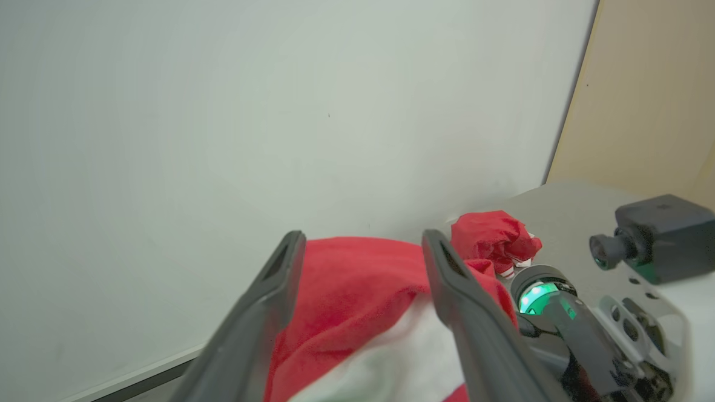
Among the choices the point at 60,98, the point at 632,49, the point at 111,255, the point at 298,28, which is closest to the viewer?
the point at 60,98

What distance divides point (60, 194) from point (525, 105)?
4.970ft

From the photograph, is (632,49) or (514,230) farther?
(632,49)

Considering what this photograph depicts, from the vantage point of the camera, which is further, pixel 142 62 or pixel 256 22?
pixel 256 22

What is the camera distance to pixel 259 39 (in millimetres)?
589

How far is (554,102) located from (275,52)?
1.40 m

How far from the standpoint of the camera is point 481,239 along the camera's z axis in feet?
1.79

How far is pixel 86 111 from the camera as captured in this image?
46.1 centimetres

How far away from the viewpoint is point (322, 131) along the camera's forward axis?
736 millimetres

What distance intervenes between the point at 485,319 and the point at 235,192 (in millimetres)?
652

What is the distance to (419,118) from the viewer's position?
0.93 m

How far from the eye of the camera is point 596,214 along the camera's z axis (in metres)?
0.77

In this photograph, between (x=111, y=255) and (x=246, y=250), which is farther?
(x=246, y=250)

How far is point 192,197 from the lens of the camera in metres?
0.59

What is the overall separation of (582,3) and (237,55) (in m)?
1.48

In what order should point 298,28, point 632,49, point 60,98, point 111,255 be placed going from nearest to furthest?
point 60,98 → point 111,255 → point 298,28 → point 632,49

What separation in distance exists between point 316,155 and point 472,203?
81.4cm

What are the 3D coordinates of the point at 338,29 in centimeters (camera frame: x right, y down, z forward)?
(-4.3, -38.7, 68.2)

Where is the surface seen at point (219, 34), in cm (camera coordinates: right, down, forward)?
(-25.2, -30.5, 54.6)

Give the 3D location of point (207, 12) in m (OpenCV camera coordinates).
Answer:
(-0.264, -0.334, 0.525)

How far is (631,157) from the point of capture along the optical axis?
1.16 metres

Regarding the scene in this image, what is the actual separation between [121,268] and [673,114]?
1.72 m

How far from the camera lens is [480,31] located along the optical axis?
37.64 inches
